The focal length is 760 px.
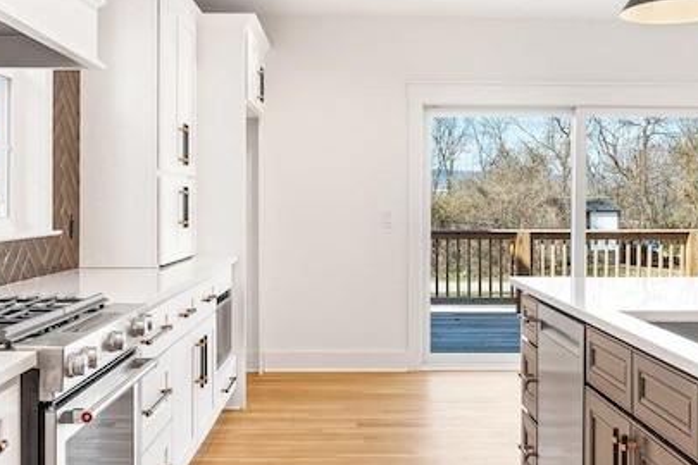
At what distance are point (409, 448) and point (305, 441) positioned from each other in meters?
0.53

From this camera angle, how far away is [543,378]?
2.76 meters

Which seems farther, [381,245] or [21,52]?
[381,245]

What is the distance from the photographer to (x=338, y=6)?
5.18 metres

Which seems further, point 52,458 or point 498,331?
point 498,331

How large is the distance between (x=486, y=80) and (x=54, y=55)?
3.75m

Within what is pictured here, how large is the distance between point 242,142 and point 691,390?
335cm

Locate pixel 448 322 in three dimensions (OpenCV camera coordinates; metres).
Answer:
(0.76, 0.69, 5.82)

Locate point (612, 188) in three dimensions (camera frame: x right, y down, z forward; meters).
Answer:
(1.98, -0.33, 5.69)

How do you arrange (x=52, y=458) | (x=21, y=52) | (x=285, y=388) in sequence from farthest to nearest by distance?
(x=285, y=388) > (x=21, y=52) > (x=52, y=458)

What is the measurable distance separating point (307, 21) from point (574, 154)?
2185mm

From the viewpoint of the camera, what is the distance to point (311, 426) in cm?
417

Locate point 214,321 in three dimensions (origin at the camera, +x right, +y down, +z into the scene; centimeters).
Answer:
(-67, 44, 386)

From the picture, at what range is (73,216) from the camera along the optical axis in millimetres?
3670

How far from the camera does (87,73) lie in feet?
12.2

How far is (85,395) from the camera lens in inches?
70.2

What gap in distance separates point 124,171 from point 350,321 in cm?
232

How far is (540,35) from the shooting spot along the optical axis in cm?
551

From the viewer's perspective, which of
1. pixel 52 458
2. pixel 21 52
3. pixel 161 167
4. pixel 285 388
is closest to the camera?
pixel 52 458

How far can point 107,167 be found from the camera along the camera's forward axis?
374cm

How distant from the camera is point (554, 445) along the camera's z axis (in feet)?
8.61

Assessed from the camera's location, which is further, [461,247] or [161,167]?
[461,247]

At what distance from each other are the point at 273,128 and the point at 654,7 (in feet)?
10.9
